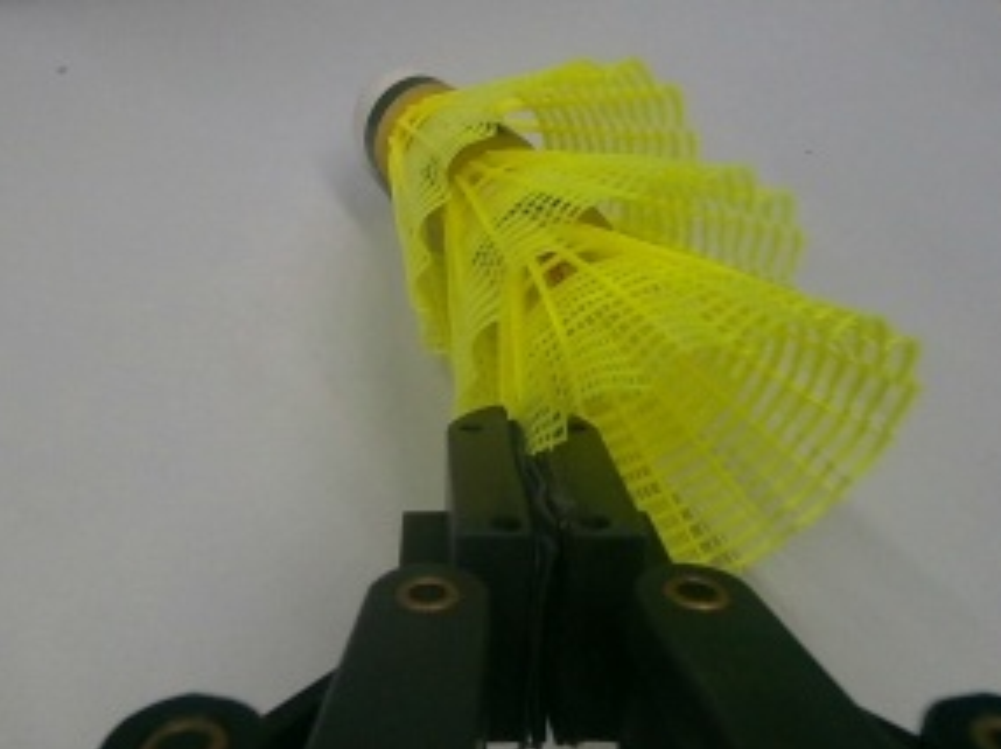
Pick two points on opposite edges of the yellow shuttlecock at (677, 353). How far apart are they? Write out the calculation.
True span: about 12.7 cm
Edge pixels: (391, 85), (836, 502)
Apparent span = sqrt((836 - 391)^2 + (502 - 85)^2) = 610 px
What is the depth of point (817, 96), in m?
0.228
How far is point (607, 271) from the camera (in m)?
0.094
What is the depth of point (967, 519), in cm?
14.7
